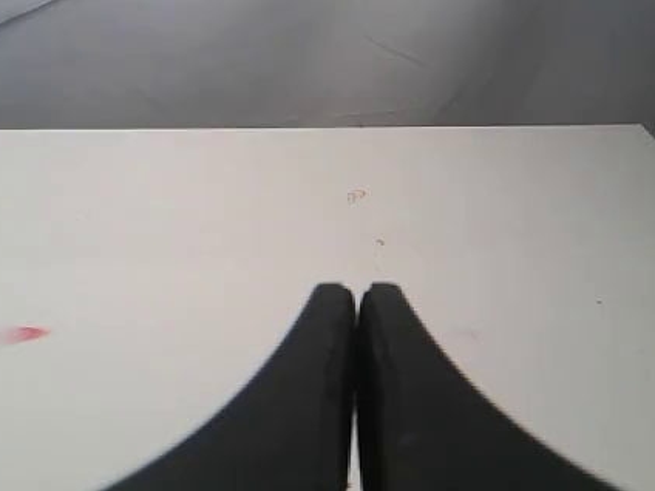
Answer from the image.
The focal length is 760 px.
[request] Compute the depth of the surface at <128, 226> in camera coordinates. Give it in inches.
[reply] Roughly 21.6 inches.
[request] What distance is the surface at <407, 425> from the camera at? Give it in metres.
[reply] Looks like 0.078 metres.
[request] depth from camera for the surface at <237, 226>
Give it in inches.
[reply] 21.7 inches or so.
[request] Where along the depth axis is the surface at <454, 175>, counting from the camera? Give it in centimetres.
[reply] Depth: 62.3 centimetres.
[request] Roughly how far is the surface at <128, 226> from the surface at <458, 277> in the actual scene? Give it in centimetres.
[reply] Just about 23.5 centimetres.
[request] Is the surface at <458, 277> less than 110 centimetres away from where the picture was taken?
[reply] yes
